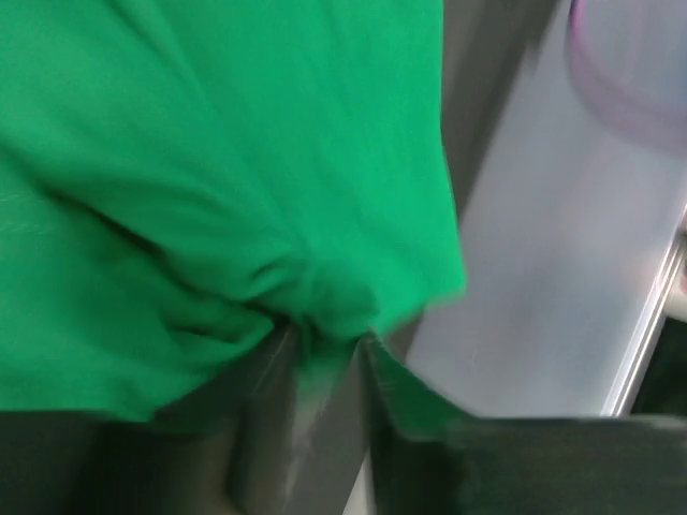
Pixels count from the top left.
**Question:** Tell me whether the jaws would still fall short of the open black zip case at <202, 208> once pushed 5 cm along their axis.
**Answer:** I can't spot any open black zip case.

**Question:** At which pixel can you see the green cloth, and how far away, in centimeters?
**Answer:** <216, 161>, 13.7 cm

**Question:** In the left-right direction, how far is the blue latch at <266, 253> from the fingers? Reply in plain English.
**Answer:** I can't find the blue latch in this picture.

